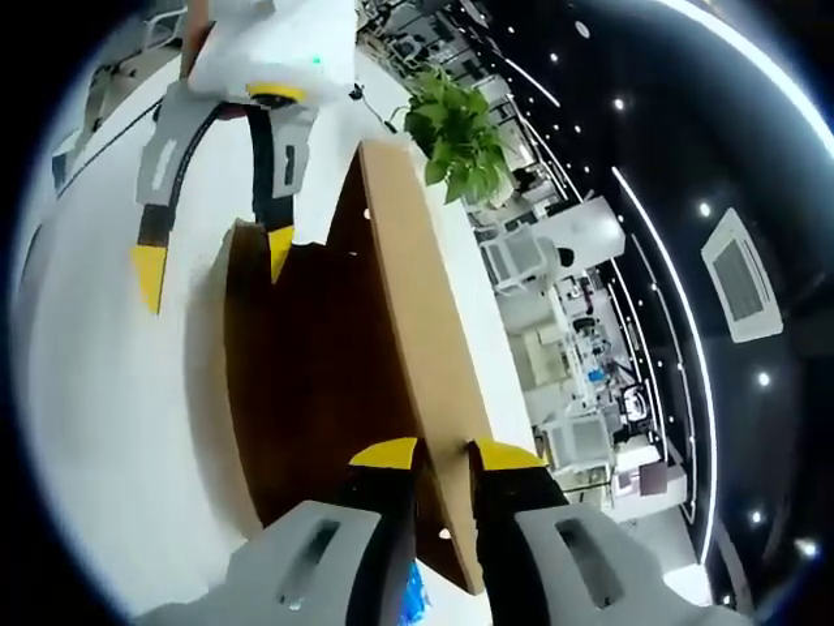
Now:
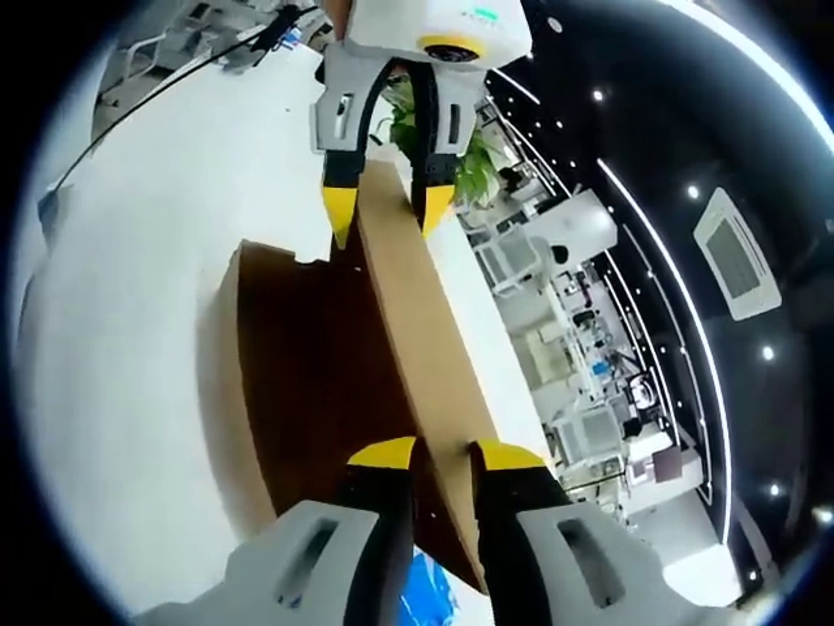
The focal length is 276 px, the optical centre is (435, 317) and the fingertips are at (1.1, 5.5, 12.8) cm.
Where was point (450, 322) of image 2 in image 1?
[454, 317]
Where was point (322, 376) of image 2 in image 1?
[311, 361]
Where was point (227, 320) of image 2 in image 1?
[216, 300]
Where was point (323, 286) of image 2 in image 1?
[318, 270]
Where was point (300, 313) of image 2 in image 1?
[292, 295]
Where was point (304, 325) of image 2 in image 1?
[295, 308]
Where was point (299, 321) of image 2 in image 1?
[290, 303]
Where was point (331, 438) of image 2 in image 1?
[320, 431]
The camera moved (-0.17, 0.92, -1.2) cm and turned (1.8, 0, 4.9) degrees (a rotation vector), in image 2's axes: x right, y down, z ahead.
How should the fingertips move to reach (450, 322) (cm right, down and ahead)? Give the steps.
Same point in image 1: (454, 317)
Lens distortion: small
Corrected for the turn = (454, 317) rotated by (-1.8, 0, -4.9) degrees = (454, 324)
Disparity in x = 454 - 450 = 4 px, too small to triangulate
Estimated depth ≈ 14.1 cm
Right of the camera = (x - centre x) × depth / focal length = (450 - 435) × 14.1 / 276 = 0.8 cm
Down from the camera = (y - centre y) × depth / focal length = (322 - 317) × 14.1 / 276 = 0.3 cm
From the fingertips = (right, down, depth) - fingertips = (0.8, 0.3, 14.1) - (1.1, 5.5, 12.8) = (-0.3, -5.2, 1.3) cm
Between the fingers? no
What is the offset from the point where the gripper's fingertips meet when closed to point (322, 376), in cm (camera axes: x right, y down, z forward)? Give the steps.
Same point in image 1: (311, 361)
Lens distortion: small
Corrected for the turn = (311, 361) rotated by (-1.8, 0, -4.9) degrees = (315, 380)
Disparity in x = 315 - 322 = -7 px, too small to triangulate
Estimated depth ≈ 29.2 cm
Right of the camera ≈ -12.9 cm
Down from the camera ≈ 6.7 cm
From the fingertips = (right, down, depth) - fingertips = (-12.9, 6.7, 29.2) - (1.1, 5.5, 12.8) = (-14.0, 1.2, 16.4) cm
Between the fingers? no
